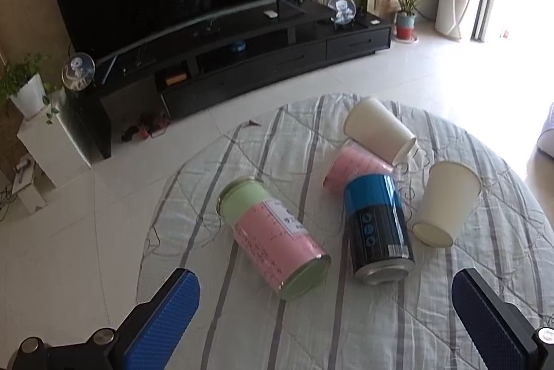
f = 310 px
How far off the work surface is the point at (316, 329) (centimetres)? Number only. 0.0
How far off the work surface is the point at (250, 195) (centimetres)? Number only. 6.2
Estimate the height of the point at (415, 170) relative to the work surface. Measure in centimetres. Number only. 0.0
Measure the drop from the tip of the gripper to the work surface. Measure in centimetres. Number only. 20.3
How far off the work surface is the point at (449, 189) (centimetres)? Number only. 5.6
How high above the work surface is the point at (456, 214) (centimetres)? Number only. 4.6
